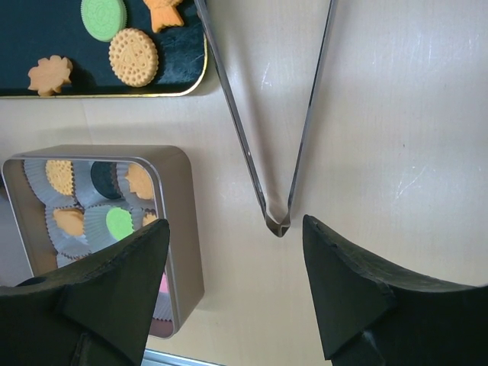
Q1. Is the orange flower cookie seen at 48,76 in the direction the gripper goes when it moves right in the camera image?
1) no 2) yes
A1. 1)

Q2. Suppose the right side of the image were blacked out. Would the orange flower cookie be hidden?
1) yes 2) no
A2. 2)

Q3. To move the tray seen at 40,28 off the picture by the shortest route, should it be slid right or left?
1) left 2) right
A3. 1)

